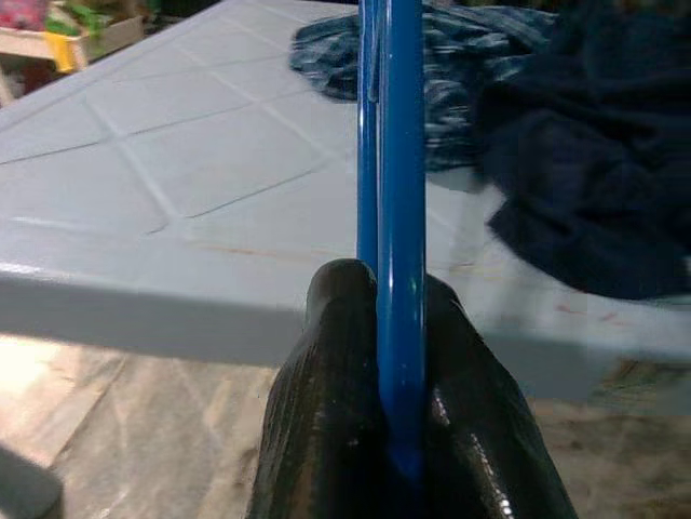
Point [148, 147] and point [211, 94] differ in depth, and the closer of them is point [148, 147].
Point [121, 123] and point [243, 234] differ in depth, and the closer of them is point [243, 234].
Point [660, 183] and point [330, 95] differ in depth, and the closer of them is point [660, 183].
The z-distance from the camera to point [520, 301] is 20.6 cm.
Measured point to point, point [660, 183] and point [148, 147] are 30.0 cm apart.
